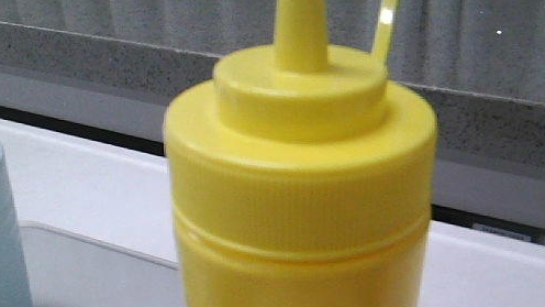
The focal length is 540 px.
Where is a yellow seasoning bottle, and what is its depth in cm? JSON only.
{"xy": [301, 153], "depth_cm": 10.1}
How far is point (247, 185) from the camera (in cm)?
9.9
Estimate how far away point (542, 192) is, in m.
0.356
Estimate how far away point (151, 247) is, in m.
0.354
